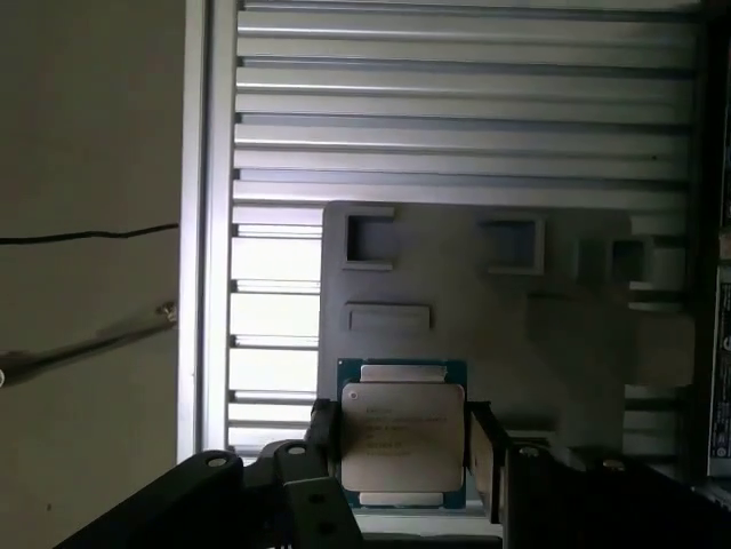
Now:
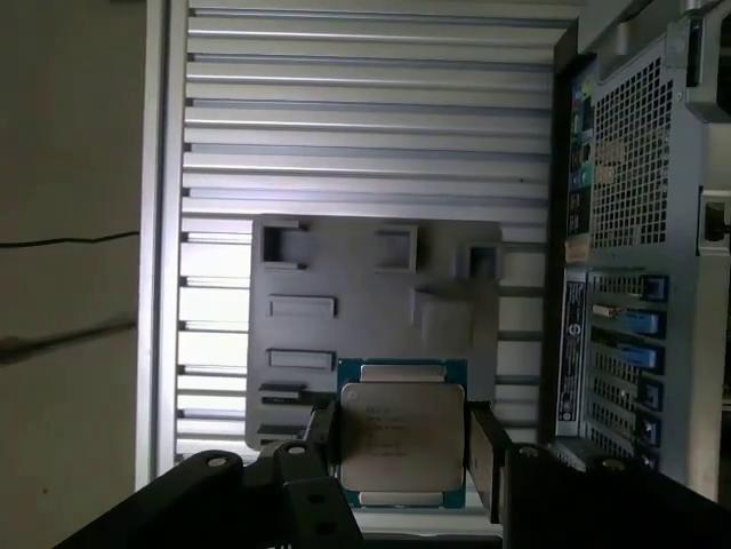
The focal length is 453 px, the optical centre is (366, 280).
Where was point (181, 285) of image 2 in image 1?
[231, 291]
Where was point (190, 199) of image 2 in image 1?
[242, 183]
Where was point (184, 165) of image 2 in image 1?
[235, 140]
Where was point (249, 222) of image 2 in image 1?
[319, 211]
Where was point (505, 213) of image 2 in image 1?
[633, 198]
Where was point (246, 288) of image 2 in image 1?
[314, 294]
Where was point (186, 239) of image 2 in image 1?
[237, 233]
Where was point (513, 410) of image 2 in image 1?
[645, 441]
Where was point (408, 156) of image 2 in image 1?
[515, 129]
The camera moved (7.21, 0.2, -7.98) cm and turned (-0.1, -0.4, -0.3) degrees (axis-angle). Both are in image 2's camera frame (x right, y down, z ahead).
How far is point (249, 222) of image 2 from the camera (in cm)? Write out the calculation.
Same point in image 1: (319, 211)
Lens distortion: small
Without the rotation = (319, 211) rotated by (0.1, 0.4, 0.3) degrees = (323, 210)
Parallax in x = 323 - 249 = 74 px
Pixels from centre = 323 - 366 = -43 px
Depth = (focal length * move right - pixels from centre * move ahead) / parallax = (453 * 7.21 - (-43) * (-7.98)) / 74 = (3266.13 - 343.14) / 74 = 2922.99 / 74 = 39.5 cm
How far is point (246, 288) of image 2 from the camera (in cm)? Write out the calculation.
Same point in image 1: (314, 294)
Lens distortion: small
Without the rotation = (314, 294) rotated by (0.1, 0.4, 0.3) degrees = (317, 293)
Parallax in x = 317 - 246 = 71 px
Pixels from centre = 317 - 366 = -49 px
Depth = (focal length * move right - pixels from centre * move ahead) / parallax = (453 * 7.21 - (-49) * (-7.98)) / 71 = (3266.13 - 391.02) / 71 = 2875.11 / 71 = 40.5 cm
